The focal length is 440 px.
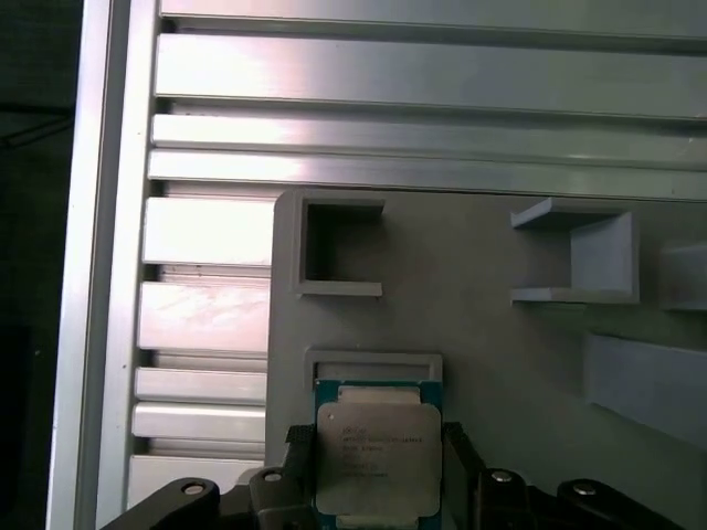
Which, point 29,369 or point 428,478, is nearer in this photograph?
point 428,478

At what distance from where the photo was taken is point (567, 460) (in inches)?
7.58

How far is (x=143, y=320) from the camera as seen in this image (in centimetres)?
20.3

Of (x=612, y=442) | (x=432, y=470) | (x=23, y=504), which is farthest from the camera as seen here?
(x=23, y=504)

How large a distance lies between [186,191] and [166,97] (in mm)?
47

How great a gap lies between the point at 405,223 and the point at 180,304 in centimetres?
11.0

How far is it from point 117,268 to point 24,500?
1.182m

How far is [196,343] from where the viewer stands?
0.665 ft

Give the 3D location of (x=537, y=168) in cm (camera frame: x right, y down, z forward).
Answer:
(8.8, -4.8, 20.7)

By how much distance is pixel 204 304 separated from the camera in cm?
20.4

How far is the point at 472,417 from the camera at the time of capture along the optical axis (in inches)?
7.60

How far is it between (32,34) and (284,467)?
4.618 ft

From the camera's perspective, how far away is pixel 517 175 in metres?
0.206

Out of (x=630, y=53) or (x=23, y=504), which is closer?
(x=630, y=53)

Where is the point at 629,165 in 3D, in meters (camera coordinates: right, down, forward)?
(0.133, -0.050, 0.207)

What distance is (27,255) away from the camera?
3.465 ft

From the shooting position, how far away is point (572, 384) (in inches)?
7.64

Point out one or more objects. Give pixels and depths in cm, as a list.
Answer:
- square pocket (340, 246): 19.7 cm
- cpu (378, 447): 14.8 cm
- grey tray (475, 332): 19.5 cm
- slatted aluminium table (420, 89): 20.8 cm
